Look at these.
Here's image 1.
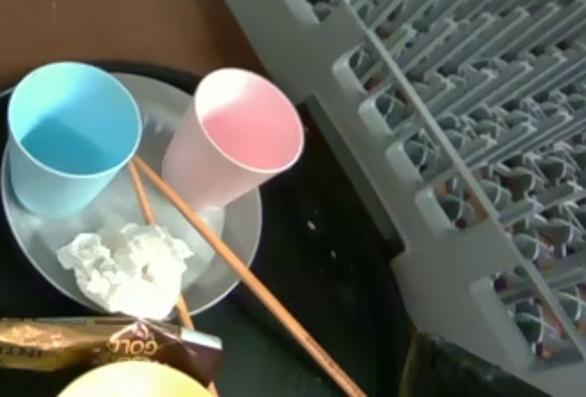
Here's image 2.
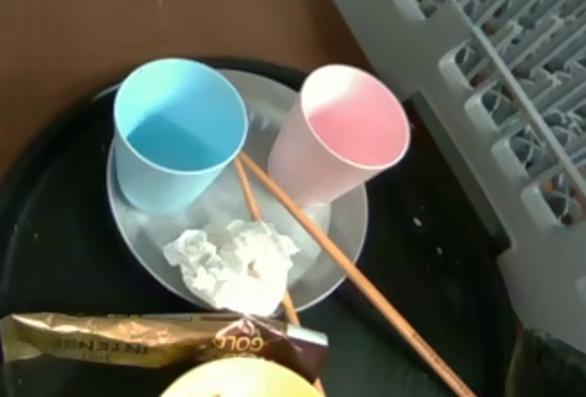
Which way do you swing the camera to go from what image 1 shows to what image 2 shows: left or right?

left

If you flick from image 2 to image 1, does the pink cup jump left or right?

left

